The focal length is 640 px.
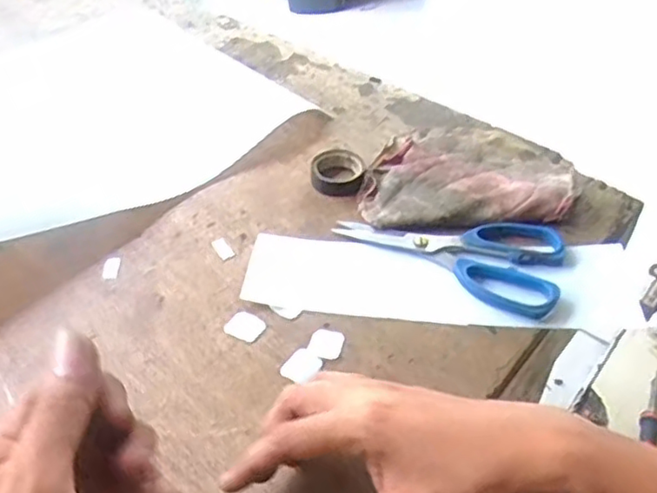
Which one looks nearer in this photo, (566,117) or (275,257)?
(275,257)

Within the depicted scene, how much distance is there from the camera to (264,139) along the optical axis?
0.63 m

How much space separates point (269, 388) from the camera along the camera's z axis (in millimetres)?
423

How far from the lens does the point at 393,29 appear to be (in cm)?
211.3

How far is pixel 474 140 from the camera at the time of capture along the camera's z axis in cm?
61.8

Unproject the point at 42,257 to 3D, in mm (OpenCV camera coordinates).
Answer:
(-225, 9, 507)

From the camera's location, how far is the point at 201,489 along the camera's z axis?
0.37 m

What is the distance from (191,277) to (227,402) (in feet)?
0.39

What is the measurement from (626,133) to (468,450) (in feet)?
5.26

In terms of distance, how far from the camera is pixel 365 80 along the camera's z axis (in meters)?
0.71

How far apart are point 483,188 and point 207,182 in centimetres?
24.3

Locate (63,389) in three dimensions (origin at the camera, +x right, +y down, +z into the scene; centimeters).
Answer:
(-10.5, 5.7, 25.6)

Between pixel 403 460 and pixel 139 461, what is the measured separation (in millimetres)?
124

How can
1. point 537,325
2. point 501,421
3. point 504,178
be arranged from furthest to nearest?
point 504,178, point 537,325, point 501,421

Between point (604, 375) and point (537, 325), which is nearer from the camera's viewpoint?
point (537, 325)

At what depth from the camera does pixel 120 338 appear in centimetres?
45.1

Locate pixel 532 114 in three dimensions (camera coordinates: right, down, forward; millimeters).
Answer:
(595, -387, 1880)

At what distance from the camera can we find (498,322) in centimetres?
46.0

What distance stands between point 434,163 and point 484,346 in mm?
205

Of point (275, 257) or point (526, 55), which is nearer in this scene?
point (275, 257)

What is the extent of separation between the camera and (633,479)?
30.6 cm

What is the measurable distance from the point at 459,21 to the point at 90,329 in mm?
1727

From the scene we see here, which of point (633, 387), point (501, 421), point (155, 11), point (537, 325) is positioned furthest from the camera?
point (633, 387)
